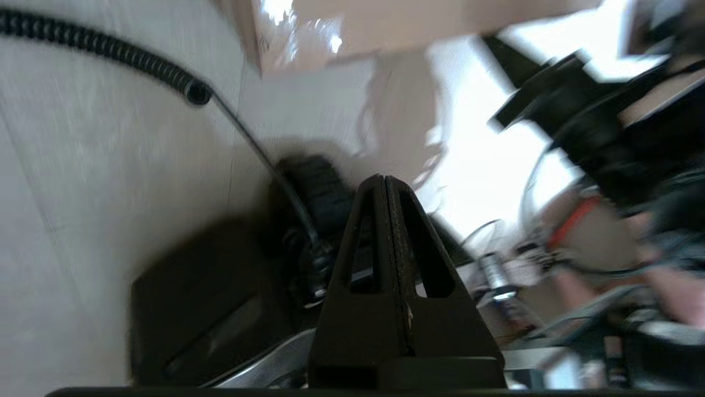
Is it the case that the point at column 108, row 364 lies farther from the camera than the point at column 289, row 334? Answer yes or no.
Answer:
yes
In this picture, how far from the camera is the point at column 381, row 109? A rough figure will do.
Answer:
Its depth is about 21 inches.
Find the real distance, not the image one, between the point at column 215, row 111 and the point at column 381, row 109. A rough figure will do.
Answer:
It comes to 9 inches.
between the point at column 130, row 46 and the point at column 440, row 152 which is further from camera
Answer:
That would be the point at column 440, row 152.
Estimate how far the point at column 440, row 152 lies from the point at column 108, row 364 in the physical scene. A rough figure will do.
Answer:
Roughly 27 inches.
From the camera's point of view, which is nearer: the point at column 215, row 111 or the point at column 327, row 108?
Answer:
The point at column 215, row 111 is nearer the lens.
